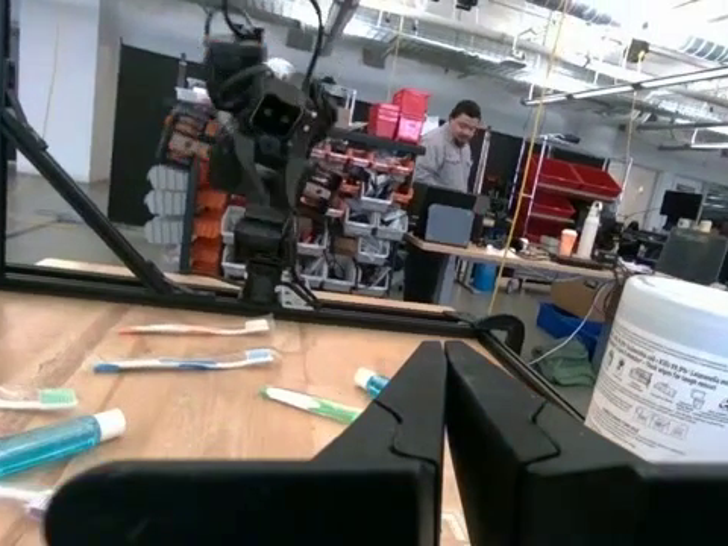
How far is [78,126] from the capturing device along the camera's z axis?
4638 millimetres

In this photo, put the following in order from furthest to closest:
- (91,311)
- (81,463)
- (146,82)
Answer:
(146,82) → (91,311) → (81,463)

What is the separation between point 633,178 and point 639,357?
5.661 m

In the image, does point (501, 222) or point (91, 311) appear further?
point (501, 222)

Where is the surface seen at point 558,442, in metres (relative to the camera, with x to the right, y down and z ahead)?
(0.025, 0.022, 0.061)

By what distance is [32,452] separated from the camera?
361 millimetres

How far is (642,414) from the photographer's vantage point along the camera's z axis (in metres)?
0.311

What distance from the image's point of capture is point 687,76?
4.691 meters

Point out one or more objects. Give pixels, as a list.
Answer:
- person [454,144]

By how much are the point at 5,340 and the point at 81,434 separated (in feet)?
0.783

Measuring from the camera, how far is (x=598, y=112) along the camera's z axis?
511.8 centimetres

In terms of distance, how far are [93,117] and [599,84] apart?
16.439ft

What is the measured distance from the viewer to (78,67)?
457.1cm

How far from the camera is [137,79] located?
429.6cm

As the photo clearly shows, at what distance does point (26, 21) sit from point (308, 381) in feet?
17.478

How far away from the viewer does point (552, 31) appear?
15.357 ft

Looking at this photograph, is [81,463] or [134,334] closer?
[81,463]

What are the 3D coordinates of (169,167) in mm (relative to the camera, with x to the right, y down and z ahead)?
(-1026, -557, 2664)
